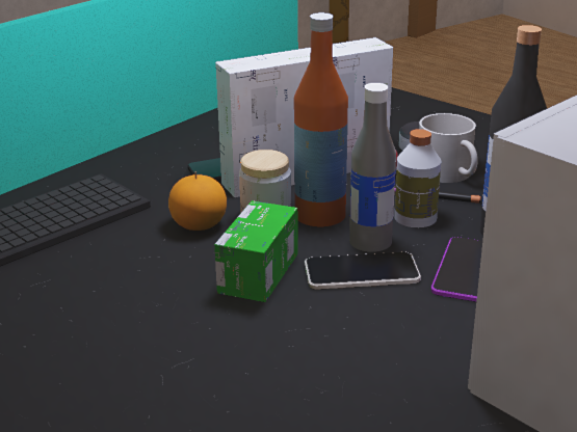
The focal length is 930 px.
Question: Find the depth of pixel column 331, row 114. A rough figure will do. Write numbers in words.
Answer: One hundred twenty-seven centimetres

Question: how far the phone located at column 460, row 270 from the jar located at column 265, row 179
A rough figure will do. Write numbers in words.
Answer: Thirty centimetres

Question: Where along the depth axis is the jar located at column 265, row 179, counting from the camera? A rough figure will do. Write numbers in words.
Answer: One hundred thirty centimetres

